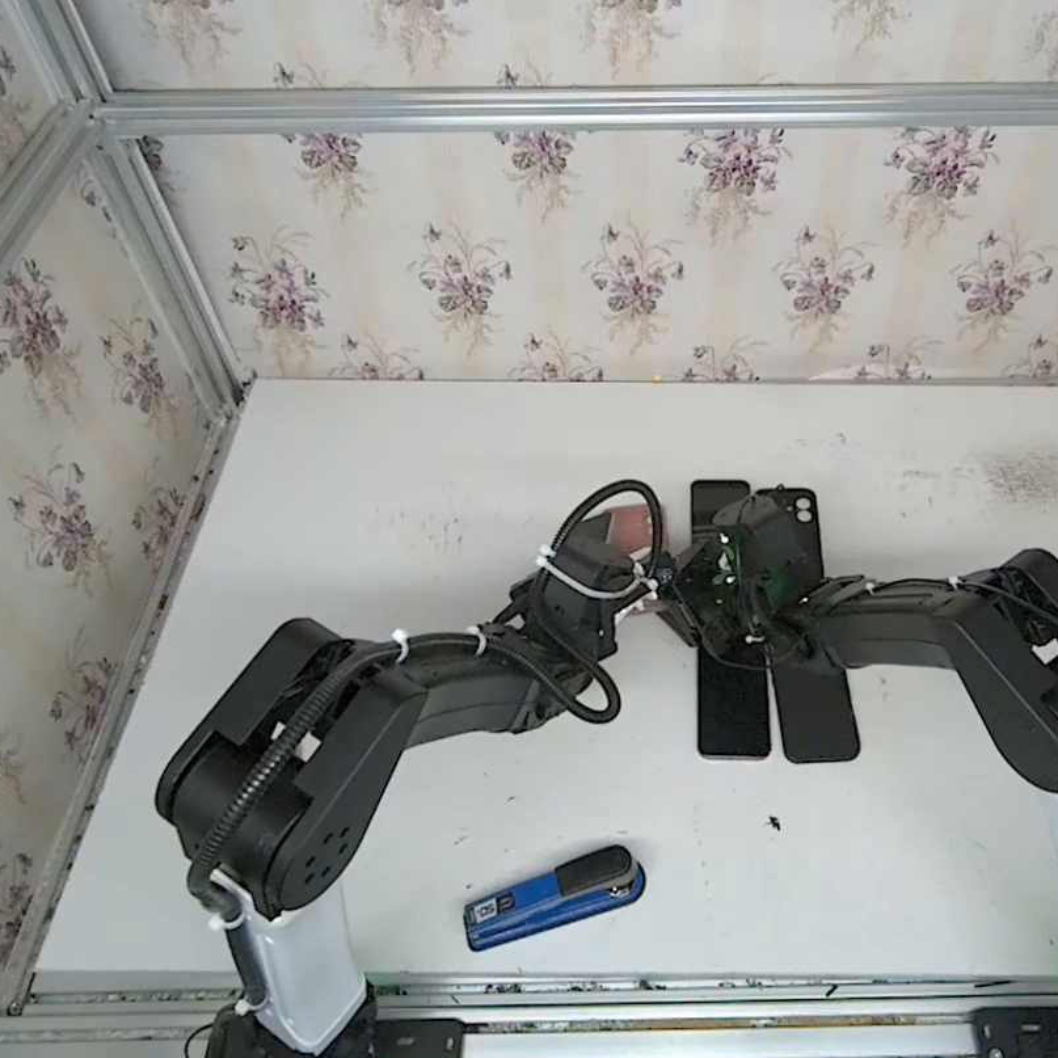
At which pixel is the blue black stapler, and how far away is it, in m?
(608, 875), 0.793 m
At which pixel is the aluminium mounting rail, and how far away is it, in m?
(814, 1053), 0.758 m
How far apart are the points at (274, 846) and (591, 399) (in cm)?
84.7
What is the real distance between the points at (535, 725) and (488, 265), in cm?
65.1
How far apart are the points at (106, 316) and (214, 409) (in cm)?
24.2
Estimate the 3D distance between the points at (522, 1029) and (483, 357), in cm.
77.3
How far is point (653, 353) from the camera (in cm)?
125.9
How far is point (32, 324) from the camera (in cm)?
89.8
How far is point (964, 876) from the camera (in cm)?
85.6
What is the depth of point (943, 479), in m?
1.153
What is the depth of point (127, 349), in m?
1.059
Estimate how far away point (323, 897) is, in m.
0.506
